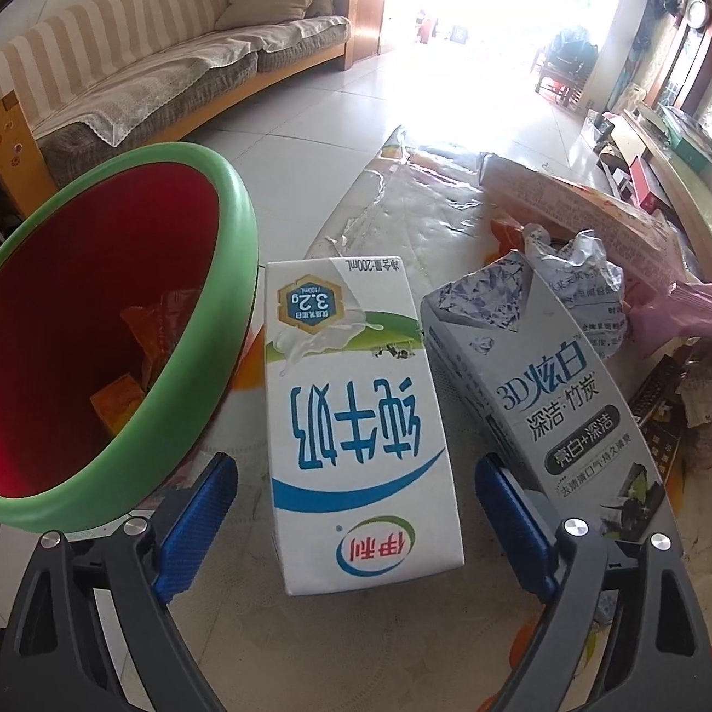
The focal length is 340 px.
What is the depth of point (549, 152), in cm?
116.4
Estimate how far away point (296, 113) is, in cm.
106.5
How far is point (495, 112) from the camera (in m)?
1.309
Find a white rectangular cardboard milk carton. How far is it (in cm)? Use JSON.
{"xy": [365, 510], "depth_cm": 8.3}
